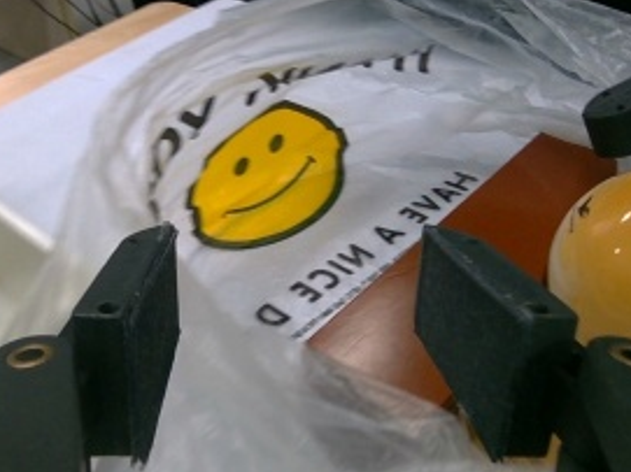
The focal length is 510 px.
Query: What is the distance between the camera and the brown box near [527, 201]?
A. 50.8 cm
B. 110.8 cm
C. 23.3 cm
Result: C.
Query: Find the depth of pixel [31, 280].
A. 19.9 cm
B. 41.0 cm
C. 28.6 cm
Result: A.
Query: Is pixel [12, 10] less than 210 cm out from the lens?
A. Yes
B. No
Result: A.
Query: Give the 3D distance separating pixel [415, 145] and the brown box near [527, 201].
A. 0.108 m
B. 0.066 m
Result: A.
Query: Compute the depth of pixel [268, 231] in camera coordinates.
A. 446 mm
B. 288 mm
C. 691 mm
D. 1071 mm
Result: B.
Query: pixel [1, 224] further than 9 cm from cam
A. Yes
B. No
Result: A.
